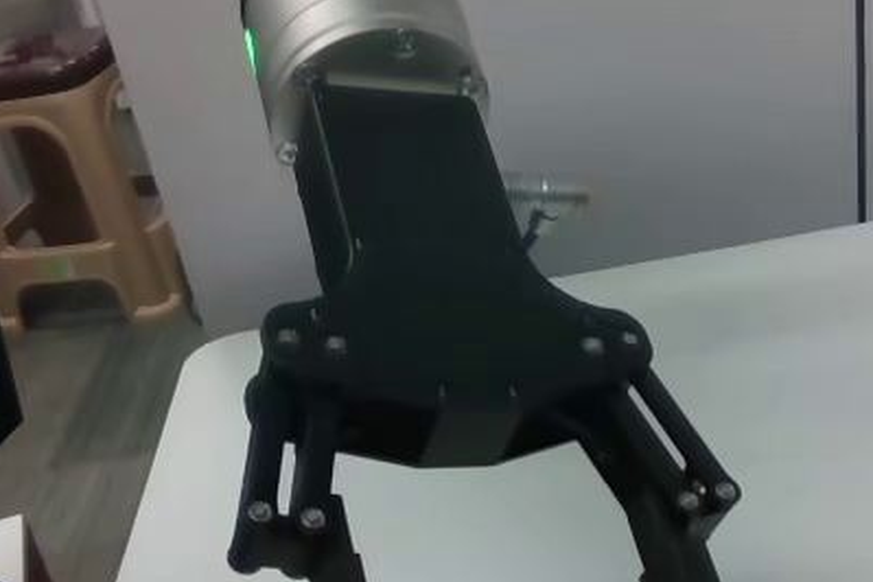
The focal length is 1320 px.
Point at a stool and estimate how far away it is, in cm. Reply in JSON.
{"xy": [42, 88], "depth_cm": 230.1}
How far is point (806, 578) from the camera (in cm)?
48.4
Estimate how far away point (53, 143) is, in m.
2.47
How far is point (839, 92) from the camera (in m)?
0.73
